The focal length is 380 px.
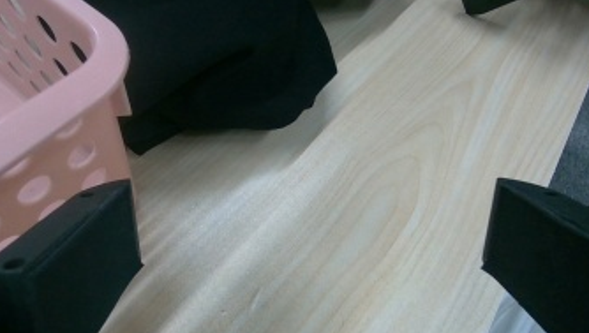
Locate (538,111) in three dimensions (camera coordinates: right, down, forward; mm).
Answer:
(145, -32, 231)

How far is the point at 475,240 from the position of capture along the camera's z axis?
17.6 centimetres

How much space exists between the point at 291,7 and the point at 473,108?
12.6cm

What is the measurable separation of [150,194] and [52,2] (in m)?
0.08

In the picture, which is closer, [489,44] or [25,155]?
[25,155]

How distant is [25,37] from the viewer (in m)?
0.12

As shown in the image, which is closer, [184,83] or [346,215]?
[184,83]

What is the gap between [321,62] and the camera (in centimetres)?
18.0

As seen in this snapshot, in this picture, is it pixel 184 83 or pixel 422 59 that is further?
pixel 422 59

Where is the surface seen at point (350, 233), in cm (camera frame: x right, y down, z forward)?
(2.4, 2.9, 16.7)

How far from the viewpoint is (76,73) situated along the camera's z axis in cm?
8.5

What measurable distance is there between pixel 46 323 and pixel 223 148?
0.409 ft

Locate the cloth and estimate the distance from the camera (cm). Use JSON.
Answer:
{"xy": [231, 51], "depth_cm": 13.7}

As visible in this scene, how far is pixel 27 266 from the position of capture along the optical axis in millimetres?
56

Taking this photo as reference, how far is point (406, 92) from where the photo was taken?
22.0 cm

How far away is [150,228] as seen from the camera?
15.4cm

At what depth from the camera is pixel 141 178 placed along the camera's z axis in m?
0.16

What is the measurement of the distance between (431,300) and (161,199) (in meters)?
0.12
